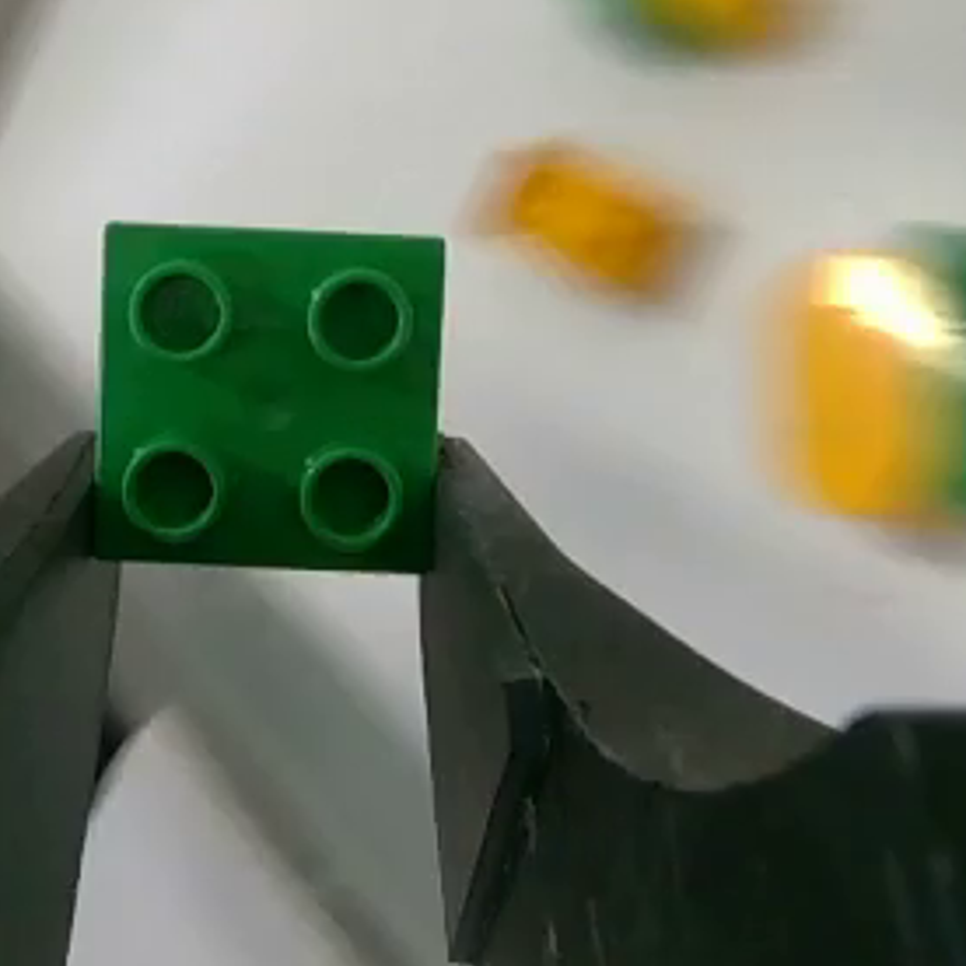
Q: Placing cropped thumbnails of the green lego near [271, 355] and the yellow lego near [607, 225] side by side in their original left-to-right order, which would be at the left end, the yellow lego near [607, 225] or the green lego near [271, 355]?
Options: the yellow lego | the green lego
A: the green lego
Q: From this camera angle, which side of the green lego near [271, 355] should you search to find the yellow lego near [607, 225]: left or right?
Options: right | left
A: right
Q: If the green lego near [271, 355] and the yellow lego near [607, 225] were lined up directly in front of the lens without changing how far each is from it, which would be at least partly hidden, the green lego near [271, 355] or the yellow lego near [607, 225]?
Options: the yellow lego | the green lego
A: the yellow lego
